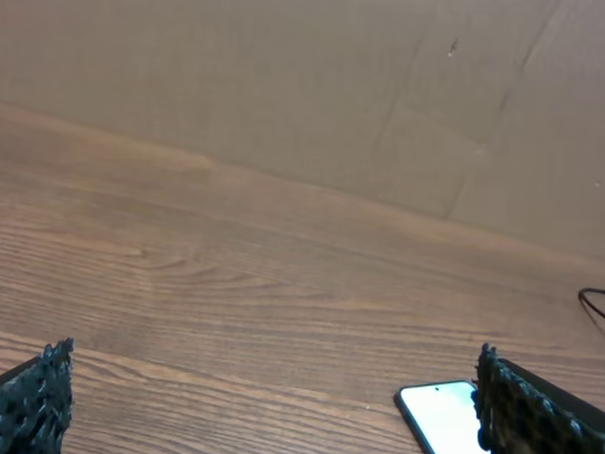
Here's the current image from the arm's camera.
The spot at 320,154 is at a depth of 61.8 cm.
The camera is separated from the spot at 393,354 by 37.0 cm.
The straight-line distance between the spot at 255,177 and the spot at 393,354 is 31.9 cm.
In camera coordinates, the spot at 255,177 has a depth of 59.3 cm.
The straight-line distance between the spot at 320,154 and the spot at 582,354 is 39.2 cm.
Measured from the camera, the spot at 582,354 is 46.1 cm away.
